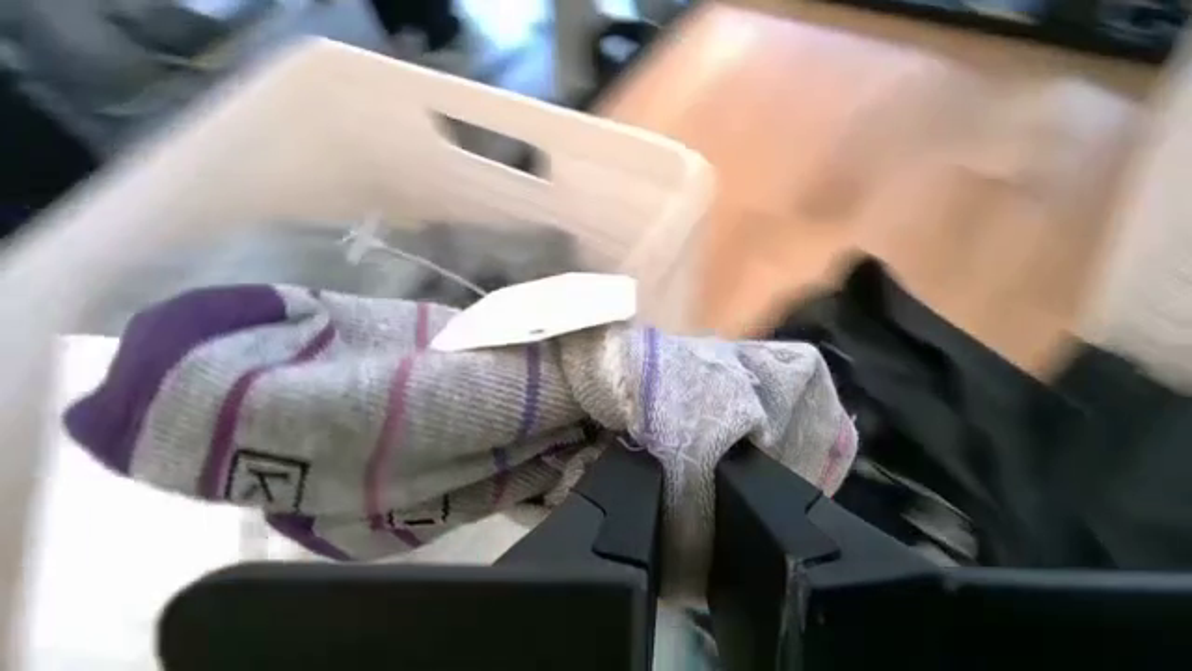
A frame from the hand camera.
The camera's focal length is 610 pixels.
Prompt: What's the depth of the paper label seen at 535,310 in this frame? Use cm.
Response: 10.4 cm, roughly.

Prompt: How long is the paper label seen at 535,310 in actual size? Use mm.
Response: 34 mm.

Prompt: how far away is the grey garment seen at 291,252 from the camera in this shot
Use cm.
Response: Roughly 33.5 cm.

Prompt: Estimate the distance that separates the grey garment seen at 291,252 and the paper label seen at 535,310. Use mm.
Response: Just about 286 mm.

